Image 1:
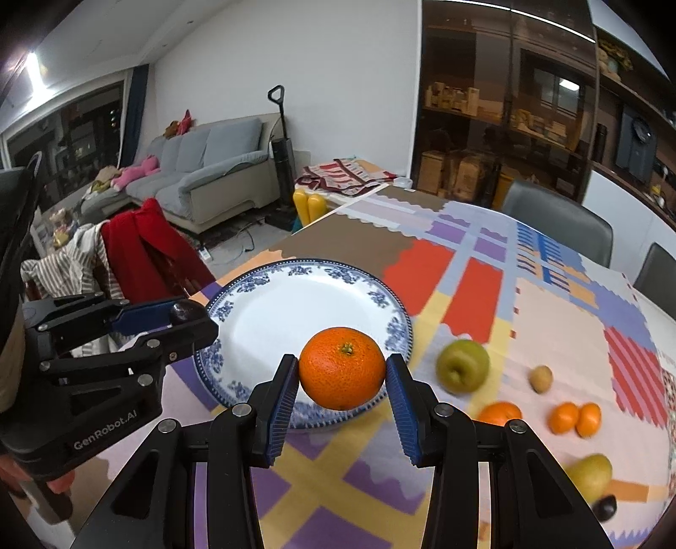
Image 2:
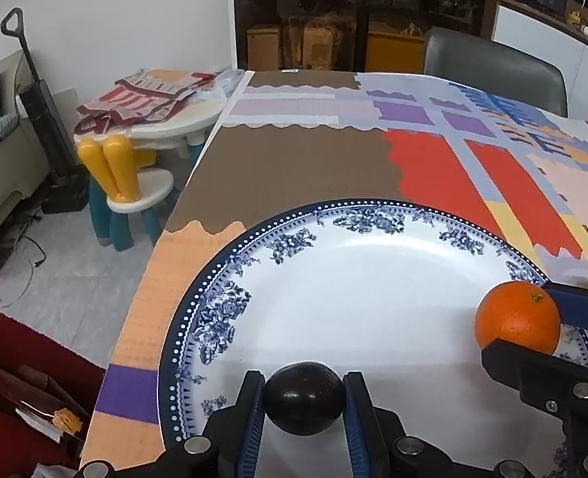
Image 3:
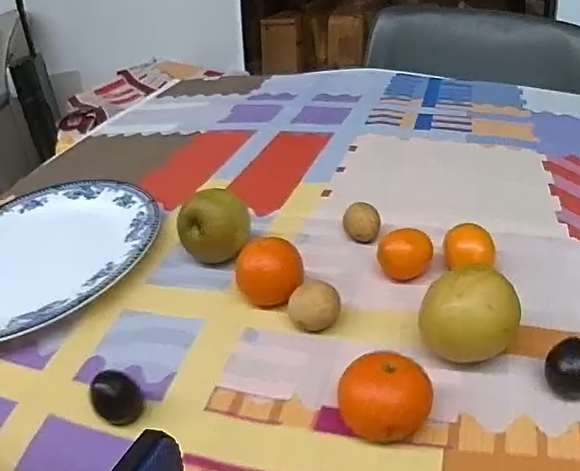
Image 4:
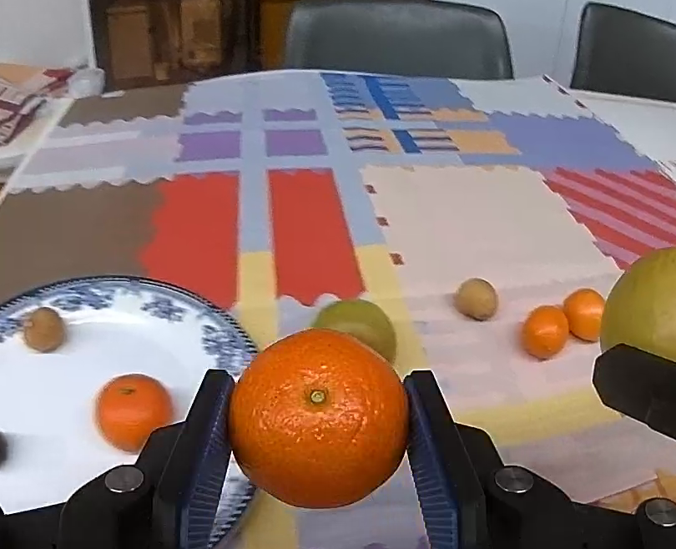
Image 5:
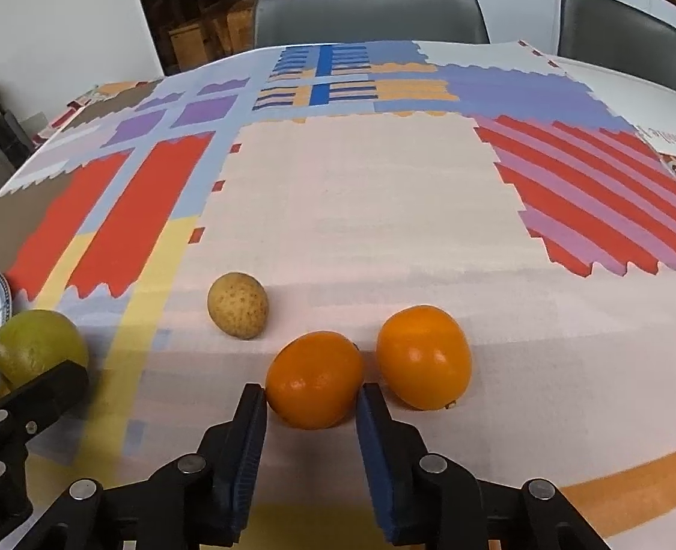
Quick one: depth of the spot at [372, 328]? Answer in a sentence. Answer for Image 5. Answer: It's 152mm away.
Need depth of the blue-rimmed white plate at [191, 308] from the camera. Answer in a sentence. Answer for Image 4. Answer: That's 308mm.
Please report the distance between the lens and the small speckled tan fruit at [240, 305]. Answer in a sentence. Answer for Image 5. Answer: It's roughly 141mm from the lens.
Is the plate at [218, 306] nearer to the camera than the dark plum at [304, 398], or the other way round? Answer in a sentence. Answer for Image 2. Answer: The dark plum is in front.
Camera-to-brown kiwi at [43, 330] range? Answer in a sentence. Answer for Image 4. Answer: The camera is 269mm from the brown kiwi at [43, 330].
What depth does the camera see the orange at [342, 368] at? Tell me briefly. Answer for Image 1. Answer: Looks like 102mm.
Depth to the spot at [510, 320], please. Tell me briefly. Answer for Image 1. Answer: Roughly 275mm.
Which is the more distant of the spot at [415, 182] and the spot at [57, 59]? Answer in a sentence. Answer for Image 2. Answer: I think the spot at [57, 59].
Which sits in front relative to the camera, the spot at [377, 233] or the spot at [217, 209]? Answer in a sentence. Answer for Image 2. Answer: The spot at [377, 233] is closer.
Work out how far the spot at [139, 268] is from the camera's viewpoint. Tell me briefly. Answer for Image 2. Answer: Maybe 1194mm.
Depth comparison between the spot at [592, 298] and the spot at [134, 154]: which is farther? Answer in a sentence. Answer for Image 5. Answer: The spot at [134, 154] is further away.
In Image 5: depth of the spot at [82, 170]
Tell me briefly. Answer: Roughly 296mm.
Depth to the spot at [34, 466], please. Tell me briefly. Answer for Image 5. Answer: Around 111mm.
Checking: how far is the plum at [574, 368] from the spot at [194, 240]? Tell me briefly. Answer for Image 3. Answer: Somewhere around 233mm.
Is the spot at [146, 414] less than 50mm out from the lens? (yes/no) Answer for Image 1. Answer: No.
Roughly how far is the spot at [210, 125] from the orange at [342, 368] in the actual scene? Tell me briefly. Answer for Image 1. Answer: Somewhere around 2993mm.
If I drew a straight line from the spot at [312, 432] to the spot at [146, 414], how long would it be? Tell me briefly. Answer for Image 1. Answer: Estimated: 137mm.
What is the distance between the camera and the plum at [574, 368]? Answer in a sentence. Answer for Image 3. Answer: It's about 203mm away.
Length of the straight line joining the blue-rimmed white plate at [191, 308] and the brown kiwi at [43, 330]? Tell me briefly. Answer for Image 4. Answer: Looks like 94mm.
